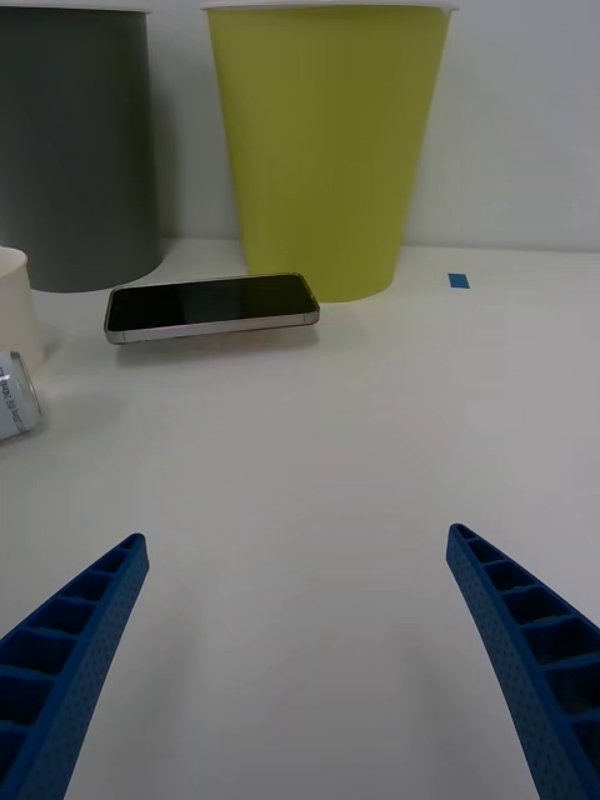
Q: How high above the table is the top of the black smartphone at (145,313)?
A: Approximately 39 millimetres
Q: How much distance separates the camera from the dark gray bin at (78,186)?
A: Approximately 438 millimetres
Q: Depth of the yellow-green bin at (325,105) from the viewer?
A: Approximately 363 millimetres
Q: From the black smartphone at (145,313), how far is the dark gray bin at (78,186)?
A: Approximately 164 millimetres
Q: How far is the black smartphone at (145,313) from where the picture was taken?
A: Approximately 374 millimetres
